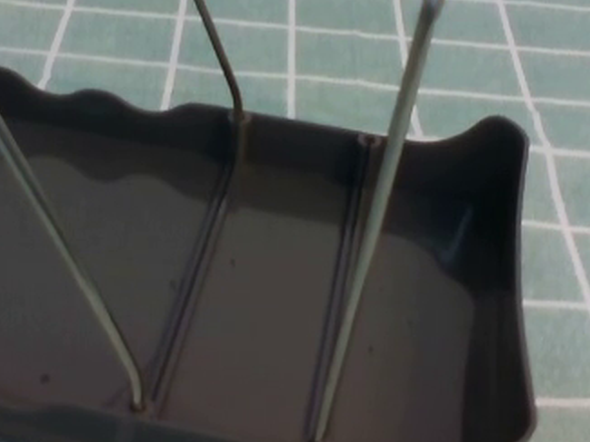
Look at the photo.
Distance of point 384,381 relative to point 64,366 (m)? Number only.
0.098
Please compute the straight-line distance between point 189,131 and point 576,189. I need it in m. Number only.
0.151
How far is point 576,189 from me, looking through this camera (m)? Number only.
0.426
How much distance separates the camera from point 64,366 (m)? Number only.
0.327
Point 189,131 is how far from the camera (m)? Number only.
0.404
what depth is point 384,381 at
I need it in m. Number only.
0.341
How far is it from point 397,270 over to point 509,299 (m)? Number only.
0.043
